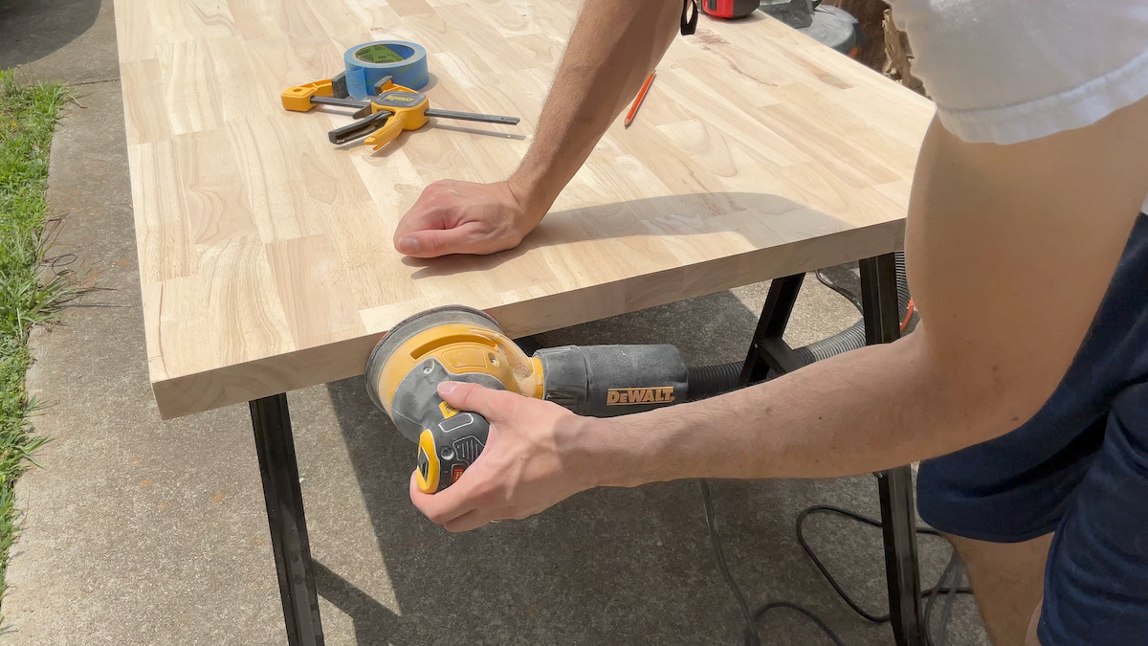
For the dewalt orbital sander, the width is 12.5 centimeters.
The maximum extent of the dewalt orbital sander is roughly 33.3 centimeters.
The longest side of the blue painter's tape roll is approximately 10.1 centimeters.
